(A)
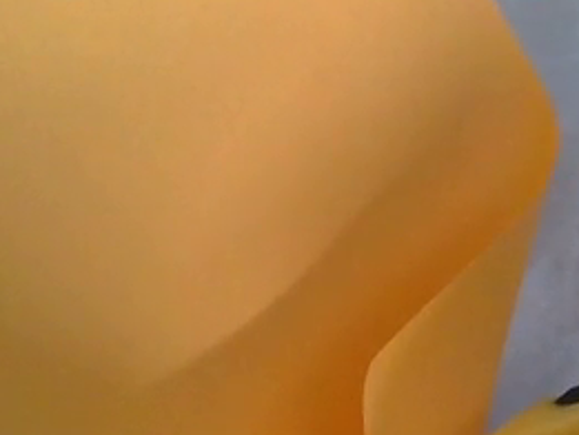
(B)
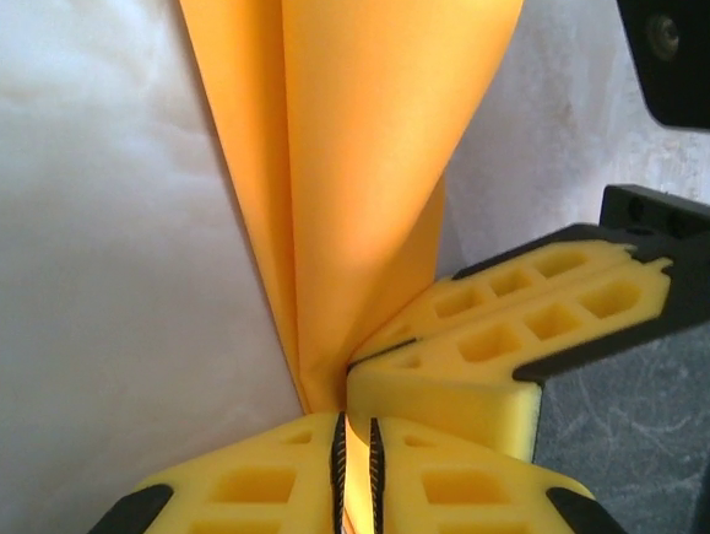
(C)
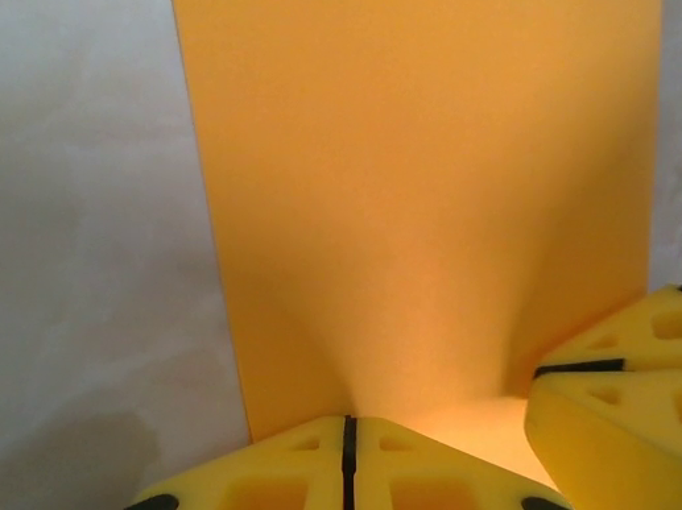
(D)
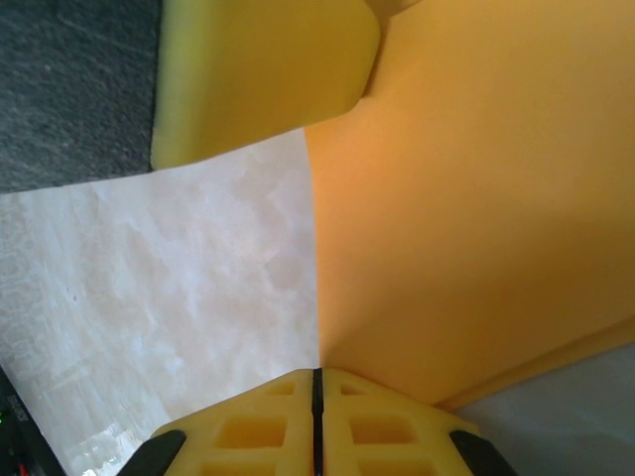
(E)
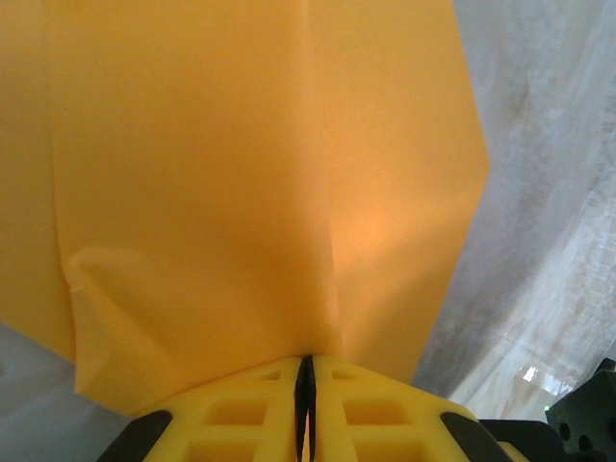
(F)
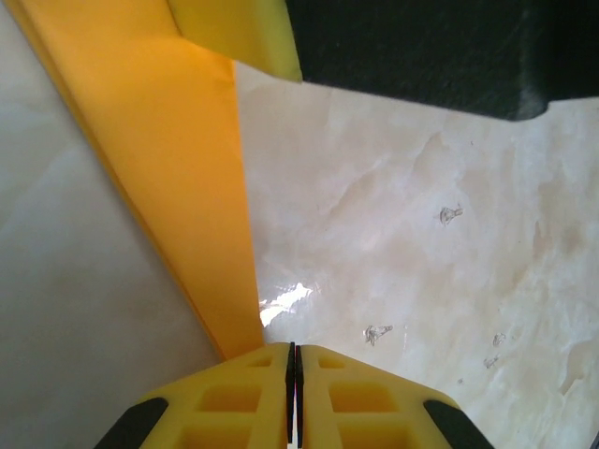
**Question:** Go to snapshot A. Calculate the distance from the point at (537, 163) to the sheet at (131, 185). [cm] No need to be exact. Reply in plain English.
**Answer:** Measured in 3D, the distance from the point at (537, 163) to the sheet at (131, 185) is 8 cm.

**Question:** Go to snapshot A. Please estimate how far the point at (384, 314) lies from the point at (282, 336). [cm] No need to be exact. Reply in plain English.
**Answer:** The distance of the point at (384, 314) from the point at (282, 336) is about 2 cm.

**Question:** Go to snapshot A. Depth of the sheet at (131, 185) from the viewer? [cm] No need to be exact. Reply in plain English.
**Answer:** The sheet at (131, 185) sits 10 cm from the camera.

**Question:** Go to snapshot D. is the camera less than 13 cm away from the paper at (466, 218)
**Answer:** Yep

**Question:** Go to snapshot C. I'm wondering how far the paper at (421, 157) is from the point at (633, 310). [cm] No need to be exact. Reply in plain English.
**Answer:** The real-world distance between the point at (633, 310) and the paper at (421, 157) is approximately 6 cm.

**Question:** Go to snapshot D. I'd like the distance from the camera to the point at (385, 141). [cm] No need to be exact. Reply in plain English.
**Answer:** The distance from the camera to the point at (385, 141) is 7 cm.

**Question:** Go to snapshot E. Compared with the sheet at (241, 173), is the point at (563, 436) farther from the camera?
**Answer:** Yep

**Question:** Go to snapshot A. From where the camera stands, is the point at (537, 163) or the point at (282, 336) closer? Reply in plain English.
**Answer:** Of the point at (537, 163) and the point at (282, 336), the camera is closer to the point at (282, 336).

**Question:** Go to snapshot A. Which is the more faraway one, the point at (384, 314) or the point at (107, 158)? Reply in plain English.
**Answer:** Between the point at (384, 314) and the point at (107, 158), the more distant from the lens is the point at (384, 314).

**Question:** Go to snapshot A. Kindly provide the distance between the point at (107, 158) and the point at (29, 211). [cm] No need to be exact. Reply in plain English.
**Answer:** distance from the point at (107, 158) to the point at (29, 211) is roughly 1 cm

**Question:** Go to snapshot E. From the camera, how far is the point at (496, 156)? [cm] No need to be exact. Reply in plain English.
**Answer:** The distance between the lens and the point at (496, 156) is 12 cm.

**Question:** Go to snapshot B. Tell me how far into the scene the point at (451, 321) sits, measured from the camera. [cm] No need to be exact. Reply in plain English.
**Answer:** From the lens, the point at (451, 321) is about 10 cm away.

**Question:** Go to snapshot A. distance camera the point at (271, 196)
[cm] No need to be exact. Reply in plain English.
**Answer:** From the lens, the point at (271, 196) is about 12 cm away.

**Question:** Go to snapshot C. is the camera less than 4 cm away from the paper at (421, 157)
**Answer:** Nope

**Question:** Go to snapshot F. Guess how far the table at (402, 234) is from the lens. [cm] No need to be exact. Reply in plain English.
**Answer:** The camera sees the table at (402, 234) at a depth of 13 cm.

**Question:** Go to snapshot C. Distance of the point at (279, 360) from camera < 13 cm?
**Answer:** Yep

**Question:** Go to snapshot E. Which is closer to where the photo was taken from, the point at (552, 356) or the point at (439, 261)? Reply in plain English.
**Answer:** Between the point at (439, 261) and the point at (552, 356), the nearer to the camera turns out to be the point at (439, 261).

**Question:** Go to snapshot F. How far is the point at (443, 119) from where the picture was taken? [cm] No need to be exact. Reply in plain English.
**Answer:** Seen from the camera, the point at (443, 119) lies at a depth of 13 cm.

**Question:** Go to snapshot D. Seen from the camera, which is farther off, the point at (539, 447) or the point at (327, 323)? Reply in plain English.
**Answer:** Of the point at (539, 447) and the point at (327, 323), the more remote from the camera is the point at (327, 323).

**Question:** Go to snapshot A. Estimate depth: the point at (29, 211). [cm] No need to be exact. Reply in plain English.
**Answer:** The distance from the camera to the point at (29, 211) is 10 cm.

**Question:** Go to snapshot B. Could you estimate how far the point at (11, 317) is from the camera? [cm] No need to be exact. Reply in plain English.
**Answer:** Judging by eye, the point at (11, 317) is 6 cm from the camera.

